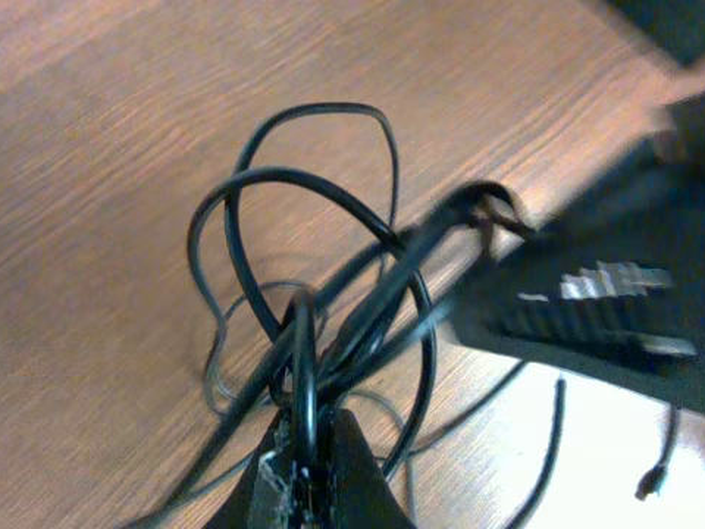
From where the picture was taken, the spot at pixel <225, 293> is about 0.307 m away.
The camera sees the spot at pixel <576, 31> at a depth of 0.435 m.
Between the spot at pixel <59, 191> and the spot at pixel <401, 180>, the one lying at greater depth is the spot at pixel <401, 180>.
